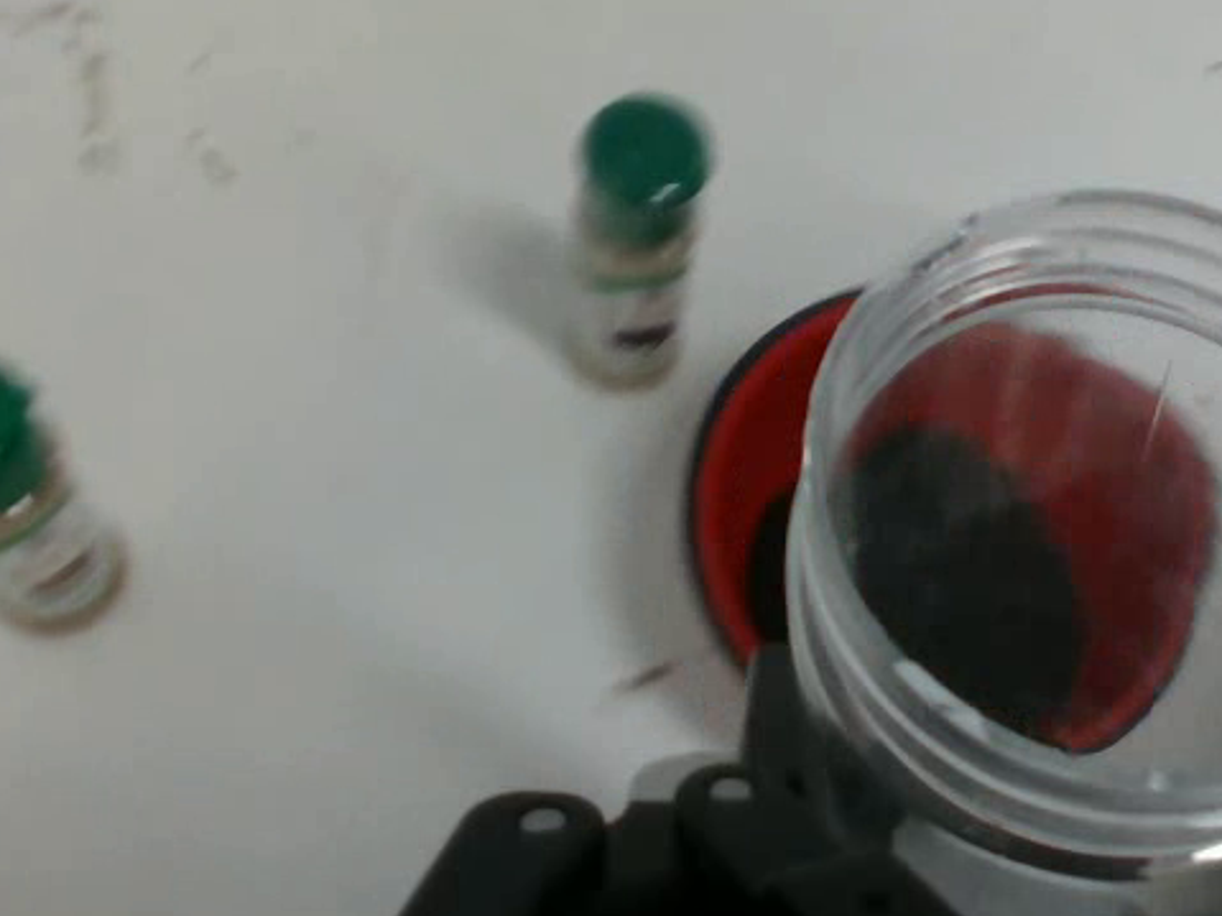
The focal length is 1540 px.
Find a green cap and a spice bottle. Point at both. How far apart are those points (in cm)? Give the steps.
Green cap: at (6, 442), depth ≈ 37.1 cm
Spice bottle: at (646, 167), depth ≈ 42.1 cm
Difference in the image plane ≈ 16.7 cm
Depth difference = 42.1 − 37.1 = 5.0 cm
Total distance = √(difference in the image plane² + depth difference²) = √(16.7² + 5.0²) = 17.4 cm
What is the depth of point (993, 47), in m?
0.59
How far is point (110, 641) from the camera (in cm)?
45.6
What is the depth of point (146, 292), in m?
0.50
